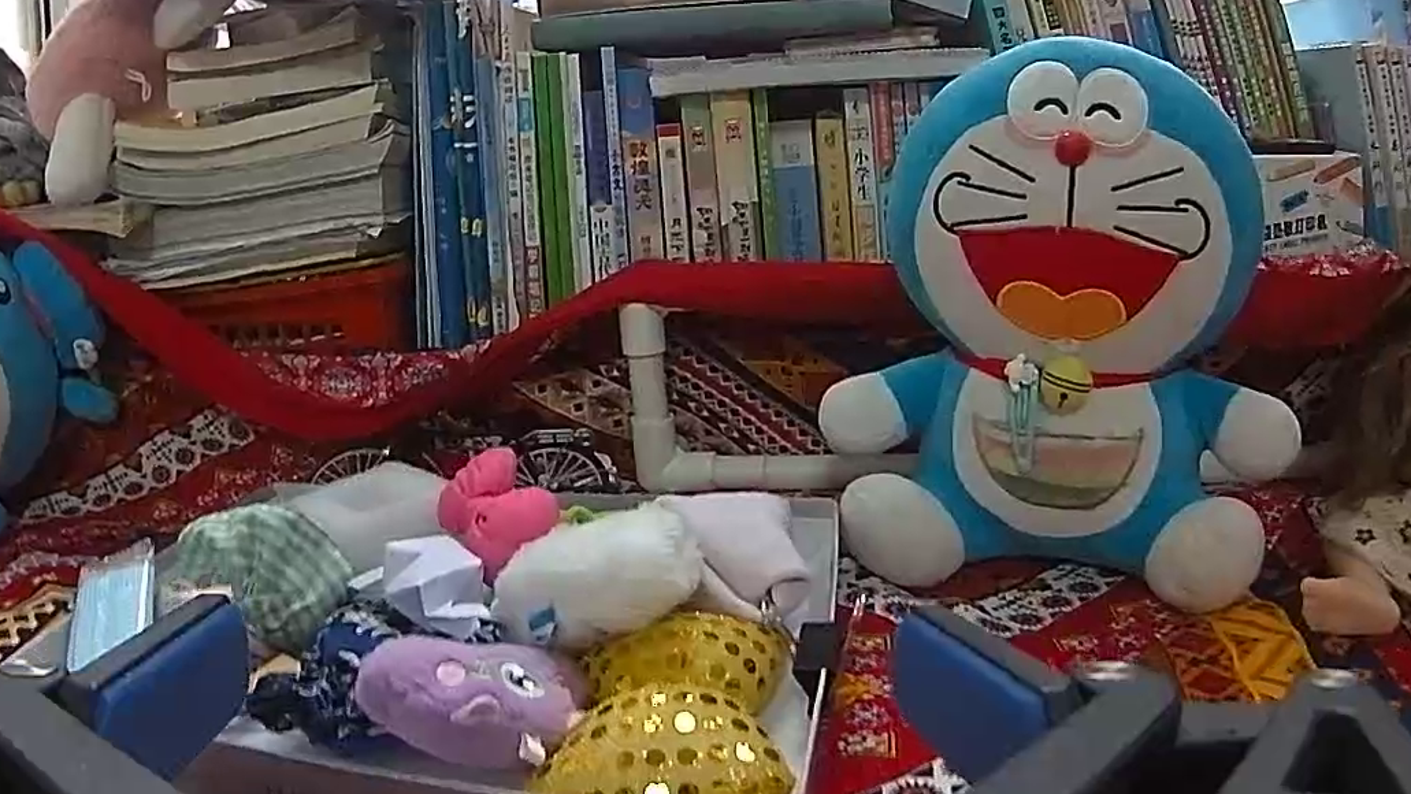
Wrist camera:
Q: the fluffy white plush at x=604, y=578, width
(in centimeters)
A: 4.0 cm
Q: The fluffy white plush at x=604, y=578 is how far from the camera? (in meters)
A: 0.337 m
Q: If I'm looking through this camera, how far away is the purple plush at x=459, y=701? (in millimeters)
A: 295 mm
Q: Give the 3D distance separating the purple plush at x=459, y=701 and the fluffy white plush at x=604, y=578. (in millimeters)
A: 68 mm
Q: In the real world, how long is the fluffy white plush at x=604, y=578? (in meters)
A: 0.076 m
